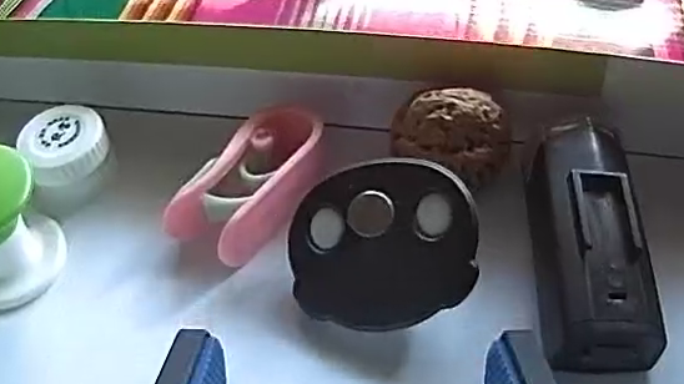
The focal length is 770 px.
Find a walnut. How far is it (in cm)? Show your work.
Pixel: (454, 127)
Opposite edges: (402, 107), (510, 152)
Span in the image = sqrt((510 - 402)^2 + (152 - 107)^2) = 117 px
Real span: about 3.1 cm
Depth = focal length * real span / span in the image = 770 * 3.1 / 117 = 20.4 cm
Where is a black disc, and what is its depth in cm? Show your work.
Pixel: (386, 246)
Opposite edges: (287, 244), (478, 244)
Span in the image = 478 - 287 = 191 px
Real span: about 4.5 cm
Depth = focal length * real span / span in the image = 770 * 4.5 / 191 = 18.1 cm
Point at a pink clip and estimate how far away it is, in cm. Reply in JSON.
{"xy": [245, 183], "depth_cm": 20.2}
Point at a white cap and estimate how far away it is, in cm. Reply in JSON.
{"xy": [64, 146], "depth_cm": 20.5}
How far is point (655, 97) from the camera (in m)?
0.200
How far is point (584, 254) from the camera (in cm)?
16.7
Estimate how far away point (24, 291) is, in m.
0.191
